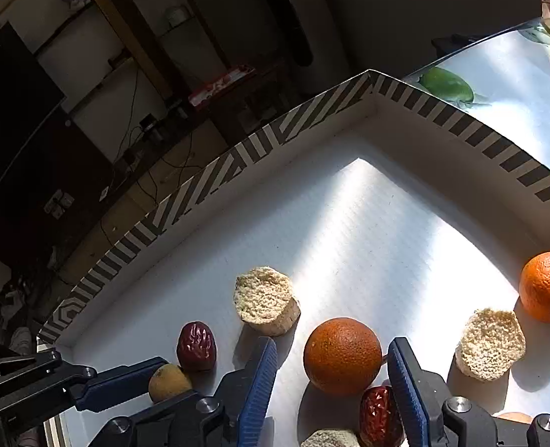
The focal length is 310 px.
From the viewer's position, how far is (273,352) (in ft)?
0.371

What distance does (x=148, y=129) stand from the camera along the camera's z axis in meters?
1.526

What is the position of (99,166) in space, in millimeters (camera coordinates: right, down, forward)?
(-1068, -375, 1636)

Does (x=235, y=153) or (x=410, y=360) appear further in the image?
(x=235, y=153)

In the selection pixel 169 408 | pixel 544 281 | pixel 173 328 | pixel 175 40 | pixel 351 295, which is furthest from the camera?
pixel 175 40

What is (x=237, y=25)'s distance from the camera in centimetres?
146.9

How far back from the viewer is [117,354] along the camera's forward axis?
184 millimetres

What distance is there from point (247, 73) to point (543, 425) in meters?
1.401

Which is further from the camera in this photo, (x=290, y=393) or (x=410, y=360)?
(x=290, y=393)

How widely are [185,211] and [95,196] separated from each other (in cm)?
166.1

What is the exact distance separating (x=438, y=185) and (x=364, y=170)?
46 mm

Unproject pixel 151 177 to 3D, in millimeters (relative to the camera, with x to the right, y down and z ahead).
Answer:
(-633, -248, 1477)

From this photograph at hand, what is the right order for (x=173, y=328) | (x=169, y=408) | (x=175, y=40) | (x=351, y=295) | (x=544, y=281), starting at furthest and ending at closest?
1. (x=175, y=40)
2. (x=173, y=328)
3. (x=351, y=295)
4. (x=169, y=408)
5. (x=544, y=281)

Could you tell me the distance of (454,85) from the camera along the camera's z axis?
0.660 feet

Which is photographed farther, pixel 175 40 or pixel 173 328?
pixel 175 40

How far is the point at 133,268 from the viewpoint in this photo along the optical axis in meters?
0.201

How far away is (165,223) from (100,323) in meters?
0.101

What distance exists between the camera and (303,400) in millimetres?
122

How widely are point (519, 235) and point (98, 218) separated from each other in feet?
5.507

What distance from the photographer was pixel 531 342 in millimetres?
92

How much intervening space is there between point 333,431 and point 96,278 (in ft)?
0.592

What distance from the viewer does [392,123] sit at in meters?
0.192

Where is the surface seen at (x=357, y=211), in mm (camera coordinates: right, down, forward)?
(45, -7, 168)
